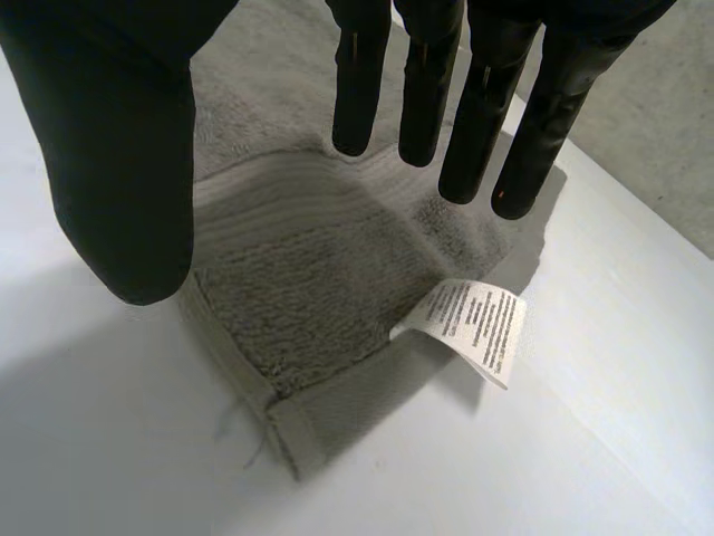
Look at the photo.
Q1. For this image, determine the depth of pixel x=690, y=279. Answer in a sentence.
A1. The camera is 44.0 cm from pixel x=690, y=279.

Q2. Depth reading at pixel x=302, y=447? Answer in a sentence.
A2. It's about 12.3 cm away.

Q3. Which is nearest the camera out of pixel x=696, y=114 and pixel x=206, y=443? Answer in a sentence.
A3. The nearer one is pixel x=206, y=443.

Q4. which one is more distant pixel x=512, y=441 or pixel x=684, y=507
Answer in a sentence.
A4. Pixel x=684, y=507 is the more distant one.

Q5. Quick one: depth of pixel x=59, y=257? Tell me briefly.
A5. 12.6 cm.

Q6. Give the 3D distance separating pixel x=690, y=279 and pixel x=696, y=114. Tell me briefly.
A6. roughly 24.9 cm

